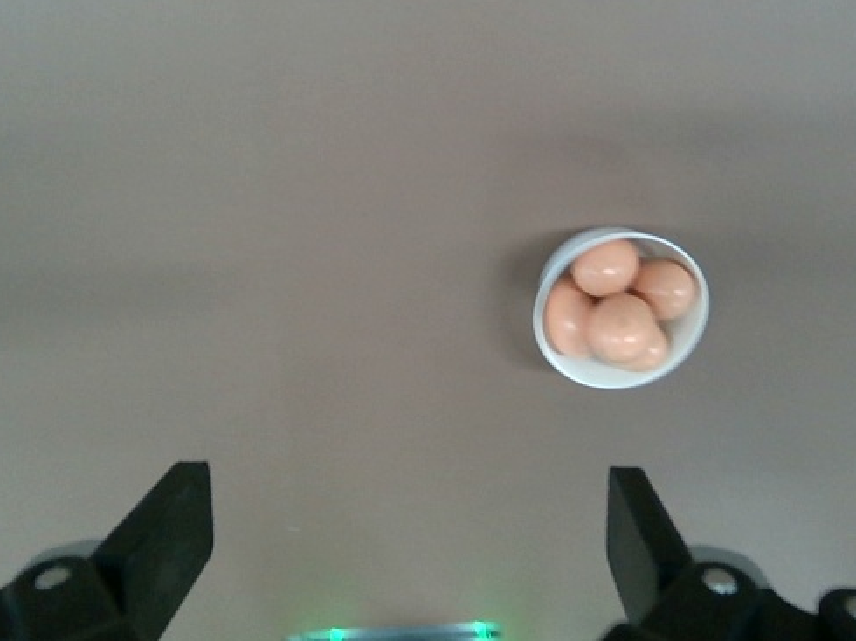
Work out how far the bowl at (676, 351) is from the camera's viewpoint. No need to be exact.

~469 mm.

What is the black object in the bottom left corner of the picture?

A gripper finger

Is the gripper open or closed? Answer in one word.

Open

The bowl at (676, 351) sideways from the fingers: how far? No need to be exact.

164 mm right.

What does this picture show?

A white bowl holding several brown eggs sits on a plain grey-beige surface, with two black gripper fingers at the bottom of the view.

